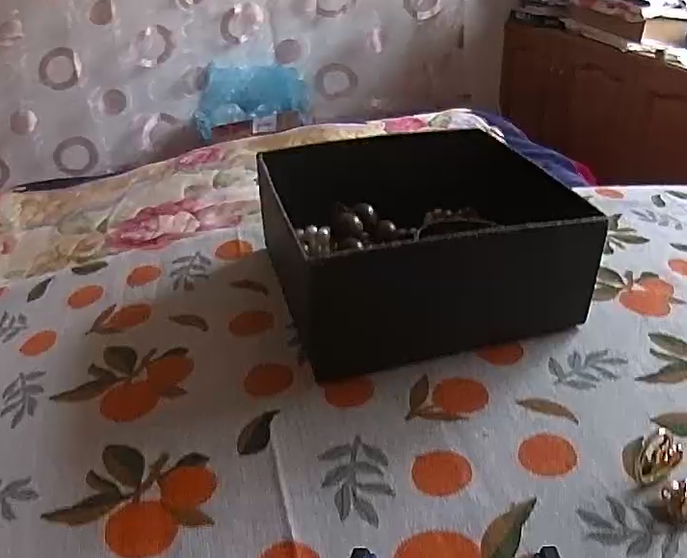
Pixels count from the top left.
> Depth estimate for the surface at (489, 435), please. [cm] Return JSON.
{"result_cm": 20.2}
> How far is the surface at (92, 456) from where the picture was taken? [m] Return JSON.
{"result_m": 0.207}
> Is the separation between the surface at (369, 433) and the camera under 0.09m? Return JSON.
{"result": false}
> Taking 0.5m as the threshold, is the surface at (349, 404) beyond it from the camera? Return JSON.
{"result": false}
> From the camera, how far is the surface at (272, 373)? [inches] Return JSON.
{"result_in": 9.5}
